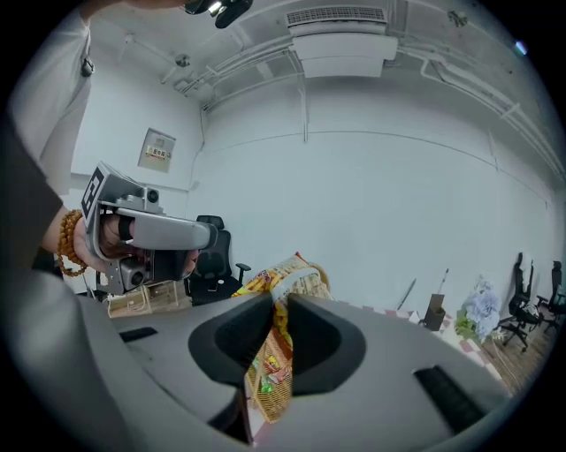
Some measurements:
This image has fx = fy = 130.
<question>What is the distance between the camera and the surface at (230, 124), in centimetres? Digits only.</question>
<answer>155.4</answer>
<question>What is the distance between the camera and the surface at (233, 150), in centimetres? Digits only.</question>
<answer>153.6</answer>
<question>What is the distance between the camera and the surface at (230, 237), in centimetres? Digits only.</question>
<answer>158.2</answer>
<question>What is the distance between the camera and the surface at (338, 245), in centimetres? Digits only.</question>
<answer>111.6</answer>
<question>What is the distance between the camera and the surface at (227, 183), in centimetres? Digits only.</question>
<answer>157.9</answer>
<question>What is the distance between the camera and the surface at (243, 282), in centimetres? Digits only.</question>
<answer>152.2</answer>
